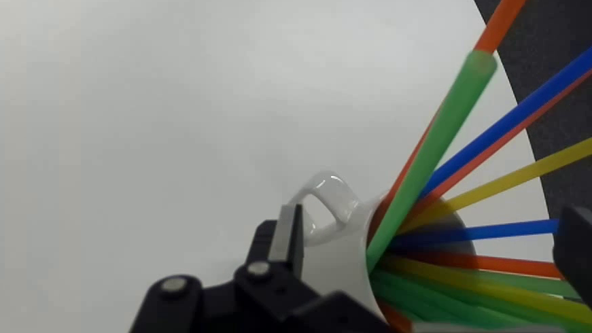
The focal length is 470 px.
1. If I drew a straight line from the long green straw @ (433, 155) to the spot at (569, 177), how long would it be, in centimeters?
My estimate is 215.2 centimeters.
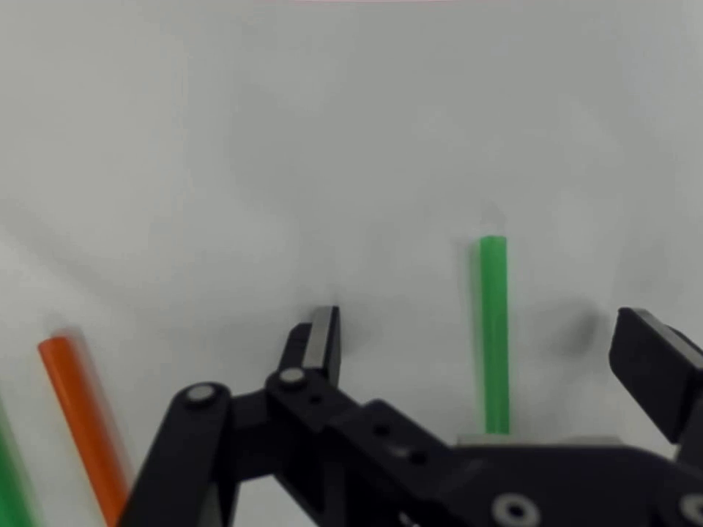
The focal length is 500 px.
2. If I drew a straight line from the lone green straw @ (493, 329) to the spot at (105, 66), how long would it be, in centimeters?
My estimate is 13.2 centimeters.
